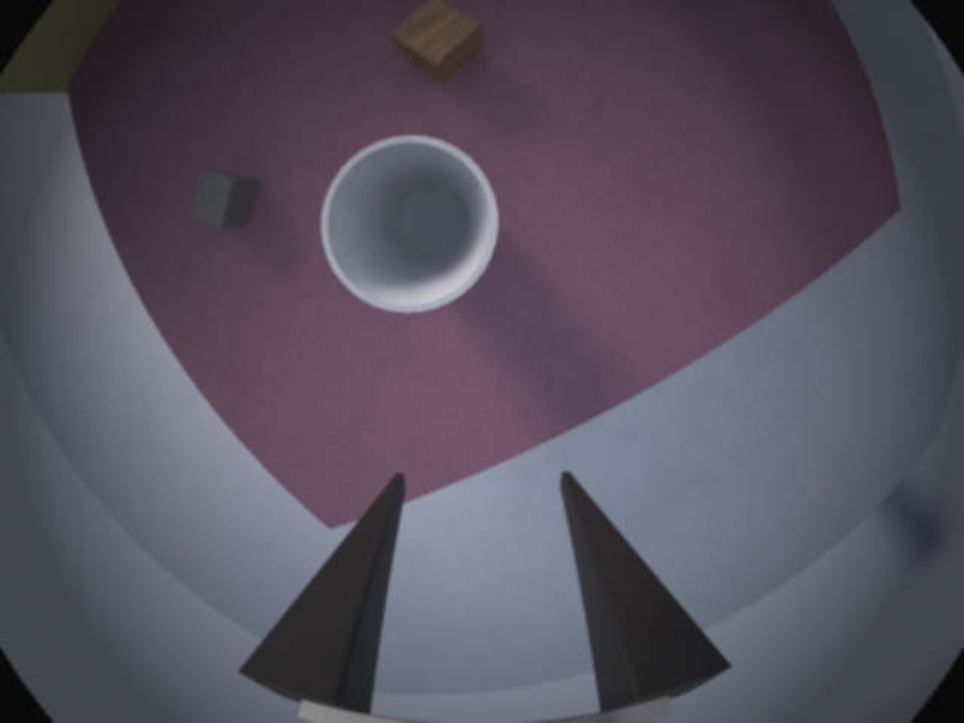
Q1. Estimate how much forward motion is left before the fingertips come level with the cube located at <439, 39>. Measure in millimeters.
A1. 102 mm.

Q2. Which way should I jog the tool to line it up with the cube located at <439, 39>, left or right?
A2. Left.

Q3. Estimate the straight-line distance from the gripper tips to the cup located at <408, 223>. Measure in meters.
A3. 0.168 m.

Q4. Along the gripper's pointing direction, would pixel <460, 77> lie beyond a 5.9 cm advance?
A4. Yes.

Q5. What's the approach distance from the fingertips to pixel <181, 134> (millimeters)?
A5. 141 mm.

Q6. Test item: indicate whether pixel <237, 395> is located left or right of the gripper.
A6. Left.

